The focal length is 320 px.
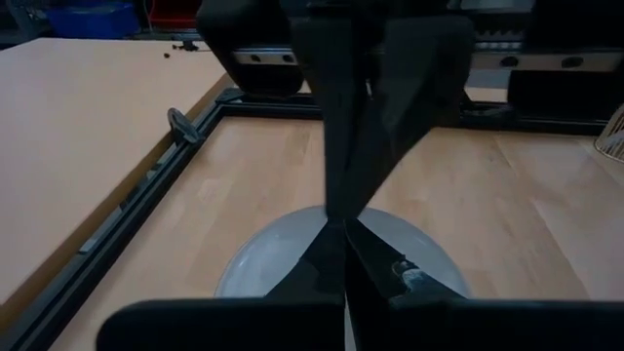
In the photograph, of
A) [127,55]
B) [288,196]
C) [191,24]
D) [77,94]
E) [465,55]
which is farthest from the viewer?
[191,24]

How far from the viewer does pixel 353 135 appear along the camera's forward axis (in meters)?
0.122

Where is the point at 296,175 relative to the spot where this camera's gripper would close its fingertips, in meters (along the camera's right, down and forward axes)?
(-0.034, -0.023, 0.331)

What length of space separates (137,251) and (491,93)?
666mm

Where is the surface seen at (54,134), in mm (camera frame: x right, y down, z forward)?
(-445, -76, 533)

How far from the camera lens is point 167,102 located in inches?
24.67

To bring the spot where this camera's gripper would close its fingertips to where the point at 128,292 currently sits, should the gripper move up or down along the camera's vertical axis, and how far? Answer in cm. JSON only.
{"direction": "down", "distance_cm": 9.1}

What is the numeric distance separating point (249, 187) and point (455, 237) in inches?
10.23

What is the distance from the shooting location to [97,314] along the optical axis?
0.284 m

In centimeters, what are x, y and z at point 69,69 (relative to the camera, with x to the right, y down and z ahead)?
(-61.1, -27.2, 78.0)

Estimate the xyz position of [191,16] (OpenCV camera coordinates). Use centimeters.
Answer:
(-124.4, -164.6, 317.4)

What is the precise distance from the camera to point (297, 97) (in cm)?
59.8

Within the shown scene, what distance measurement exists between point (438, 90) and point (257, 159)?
0.370 meters

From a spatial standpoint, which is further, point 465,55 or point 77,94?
point 77,94

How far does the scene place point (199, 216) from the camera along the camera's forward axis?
0.379 meters

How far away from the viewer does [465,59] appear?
0.388ft

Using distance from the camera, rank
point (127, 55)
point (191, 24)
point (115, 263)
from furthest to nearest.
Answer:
1. point (191, 24)
2. point (127, 55)
3. point (115, 263)

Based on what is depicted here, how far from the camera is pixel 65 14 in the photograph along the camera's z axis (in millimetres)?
2625

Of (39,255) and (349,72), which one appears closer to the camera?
(349,72)

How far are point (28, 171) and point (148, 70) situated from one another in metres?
0.401

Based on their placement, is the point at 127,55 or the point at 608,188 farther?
the point at 127,55

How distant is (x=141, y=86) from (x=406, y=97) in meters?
0.727

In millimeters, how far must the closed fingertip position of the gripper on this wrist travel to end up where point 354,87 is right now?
58

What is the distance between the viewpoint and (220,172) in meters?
0.448

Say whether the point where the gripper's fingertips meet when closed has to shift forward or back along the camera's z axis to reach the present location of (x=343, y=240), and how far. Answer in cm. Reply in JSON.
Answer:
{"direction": "back", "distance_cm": 2.3}

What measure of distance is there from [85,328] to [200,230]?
13.3 cm

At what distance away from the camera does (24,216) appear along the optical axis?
0.380 m
